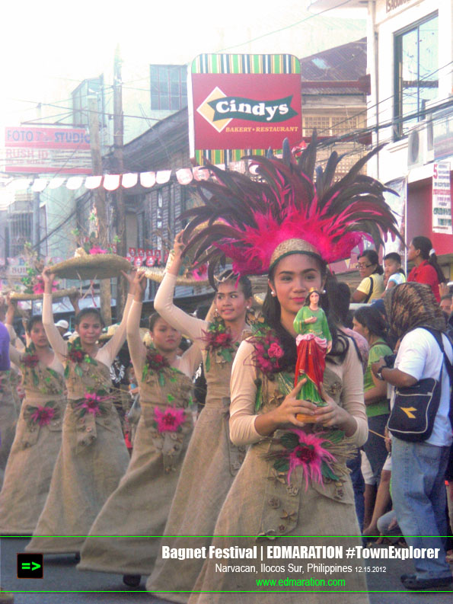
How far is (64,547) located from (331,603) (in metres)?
4.17

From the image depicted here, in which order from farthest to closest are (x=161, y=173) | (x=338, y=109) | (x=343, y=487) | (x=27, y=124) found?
1. (x=27, y=124)
2. (x=338, y=109)
3. (x=161, y=173)
4. (x=343, y=487)

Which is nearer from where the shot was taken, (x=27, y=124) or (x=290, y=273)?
(x=290, y=273)

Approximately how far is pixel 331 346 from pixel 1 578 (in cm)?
412

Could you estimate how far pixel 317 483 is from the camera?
3520mm

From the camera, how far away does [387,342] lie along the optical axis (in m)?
7.53

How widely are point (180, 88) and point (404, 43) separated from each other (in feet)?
58.3

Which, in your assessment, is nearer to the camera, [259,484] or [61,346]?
[259,484]

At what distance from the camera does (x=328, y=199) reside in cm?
389

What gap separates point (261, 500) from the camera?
3.54 meters

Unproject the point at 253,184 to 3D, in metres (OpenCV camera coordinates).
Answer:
(0.11, -0.49, 3.94)

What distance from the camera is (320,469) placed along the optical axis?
351 centimetres

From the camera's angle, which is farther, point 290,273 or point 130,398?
point 130,398

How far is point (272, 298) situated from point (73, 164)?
29471mm

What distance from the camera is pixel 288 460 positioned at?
3.54 meters

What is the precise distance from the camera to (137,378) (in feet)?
22.9

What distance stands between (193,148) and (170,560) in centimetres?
1364

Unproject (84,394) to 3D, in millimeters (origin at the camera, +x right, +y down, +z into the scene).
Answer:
(-1138, 736, 7484)

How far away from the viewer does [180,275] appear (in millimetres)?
6918

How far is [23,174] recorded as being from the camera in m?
33.4

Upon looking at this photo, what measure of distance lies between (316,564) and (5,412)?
7.48 m

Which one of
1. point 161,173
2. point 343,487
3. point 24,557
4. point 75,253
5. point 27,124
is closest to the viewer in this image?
point 343,487

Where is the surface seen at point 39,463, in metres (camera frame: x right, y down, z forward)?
(-1.70, 1.47, 8.51)
